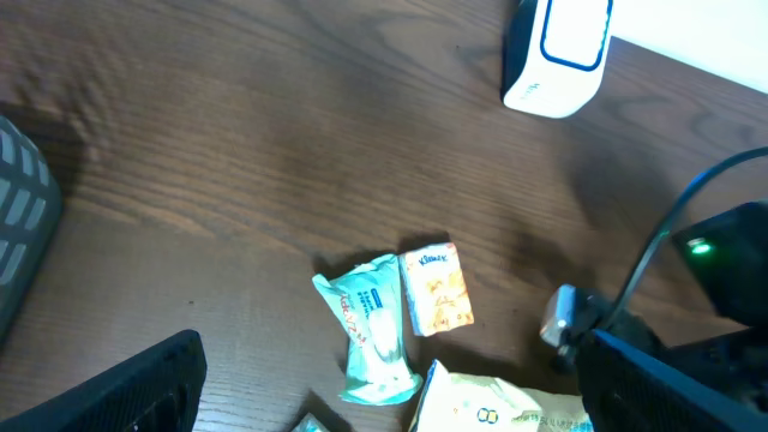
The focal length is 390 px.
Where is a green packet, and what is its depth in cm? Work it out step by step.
Position in the image: (361, 294)
Edges: (355, 269), (387, 403)
Size in pixels = √((387 - 355)² + (403 - 269)²) = 138 px
True size ≈ 10.8 cm
Distance = focal length · true size / size in pixels = 390 · 10.8 / 138 = 30.5 cm
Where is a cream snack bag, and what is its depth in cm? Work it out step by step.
Position in the image: (433, 276)
Edges: (425, 247), (445, 330)
Size in pixels = √((445 - 425)² + (330 - 247)²) = 85 px
True size ≈ 7.3 cm
Distance = focal length · true size / size in pixels = 390 · 7.3 / 85 = 33.5 cm
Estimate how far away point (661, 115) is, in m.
0.497
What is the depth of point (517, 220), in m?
0.409
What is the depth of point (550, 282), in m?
0.406
